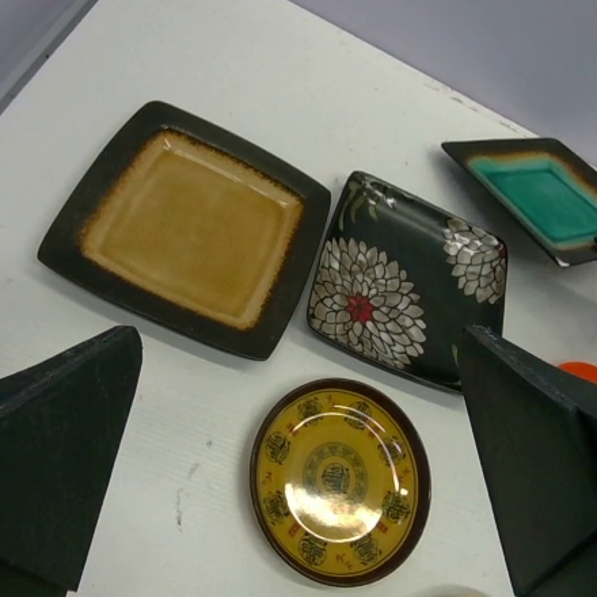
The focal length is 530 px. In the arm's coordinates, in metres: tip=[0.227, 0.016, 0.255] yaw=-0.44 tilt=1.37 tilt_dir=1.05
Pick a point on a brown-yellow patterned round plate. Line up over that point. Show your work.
Brown-yellow patterned round plate: at (339, 468)
Spot straight below the gripper: (177, 463)
Error right in the image ≈ 0.124 m
Error up in the image ≈ 0.001 m
Image right, in the arm's axes = (cos(yaw), sin(yaw)) = (cos(-0.44), sin(-0.44)) = (0.905, -0.426)
Image up, in the arm's axes = (-sin(yaw), cos(yaw)) = (0.426, 0.905)
Move = error right × image right + error up × image up = 0.124 × (0.905, -0.426) + 0.001 × (0.426, 0.905) = (0.113, -0.052) m
Target = tip + move = (0.227, 0.016) + (0.113, -0.052) = (0.340, -0.036) m
Length of the move = √(0.113² + (-0.052)²) = 0.124 m
Lined up already (within 0.02 m)? 0.124 ≥ 0.02, so no
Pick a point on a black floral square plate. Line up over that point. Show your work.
Black floral square plate: at (410, 274)
Spot straight below the gripper: (177, 463)
Error right in the image ≈ 0.201 m
Error up in the image ≈ 0.181 m
Image right, in the arm's axes = (cos(yaw), sin(yaw)) = (cos(-0.44), sin(-0.44)) = (0.905, -0.426)
Image up, in the arm's axes = (-sin(yaw), cos(yaw)) = (0.426, 0.905)
Move = error right × image right + error up × image up = 0.201 × (0.905, -0.426) + 0.181 × (0.426, 0.905) = (0.259, 0.078) m
Target = tip + move = (0.227, 0.016) + (0.259, 0.078) = (0.486, 0.094) m
Length of the move = √(0.259² + 0.078²) = 0.270 m
Lined up already (within 0.02 m)? 0.270 ≥ 0.02, so no
